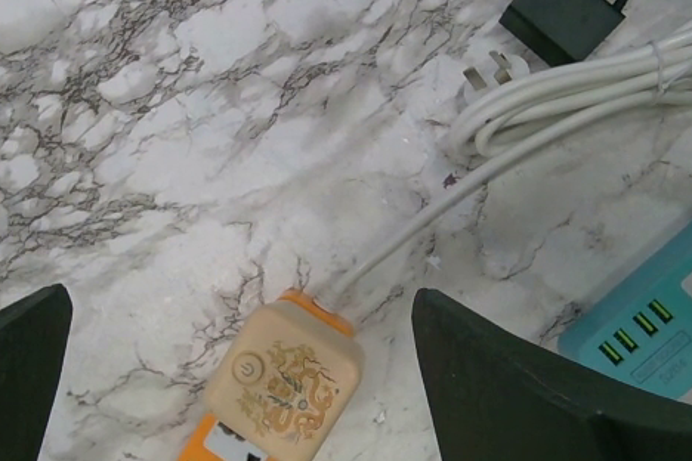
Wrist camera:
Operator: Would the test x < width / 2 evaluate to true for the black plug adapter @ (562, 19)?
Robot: no
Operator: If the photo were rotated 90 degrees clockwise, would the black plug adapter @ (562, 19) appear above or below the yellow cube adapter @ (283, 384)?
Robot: below
